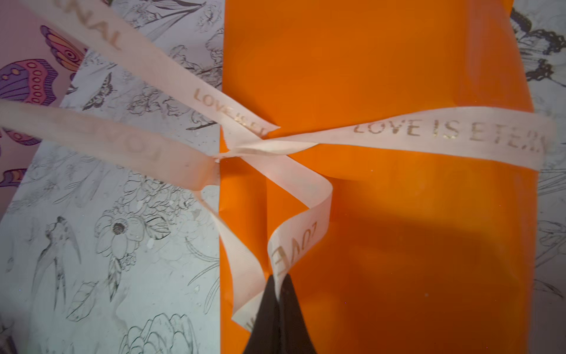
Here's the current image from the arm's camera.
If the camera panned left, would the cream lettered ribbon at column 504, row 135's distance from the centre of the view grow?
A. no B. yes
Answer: B
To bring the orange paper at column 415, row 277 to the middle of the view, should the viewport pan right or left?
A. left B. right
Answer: B
